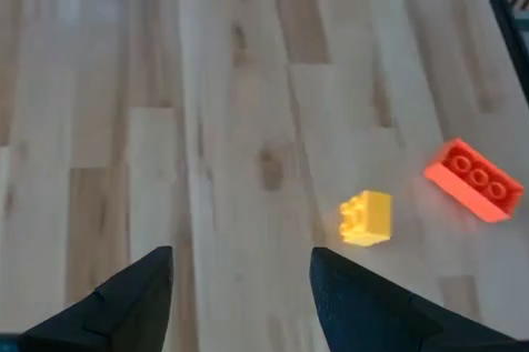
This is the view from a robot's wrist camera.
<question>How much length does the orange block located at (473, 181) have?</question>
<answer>0.068 meters.</answer>
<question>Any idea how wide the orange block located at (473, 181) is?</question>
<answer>0.038 meters.</answer>
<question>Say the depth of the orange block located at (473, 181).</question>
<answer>0.271 meters.</answer>
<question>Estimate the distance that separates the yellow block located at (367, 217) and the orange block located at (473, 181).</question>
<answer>0.101 meters.</answer>
